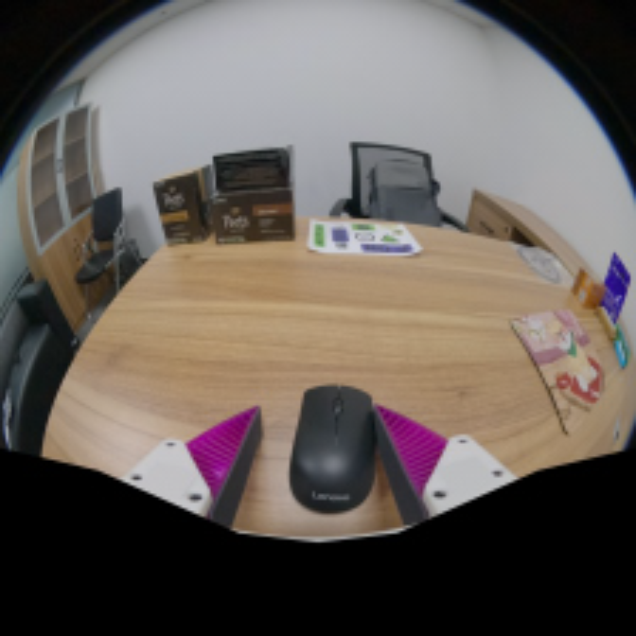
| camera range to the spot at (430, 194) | 947 mm |
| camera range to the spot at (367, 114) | 1068 mm |
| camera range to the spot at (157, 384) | 211 mm |
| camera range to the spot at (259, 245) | 415 mm |
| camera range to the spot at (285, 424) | 192 mm |
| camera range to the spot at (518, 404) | 188 mm |
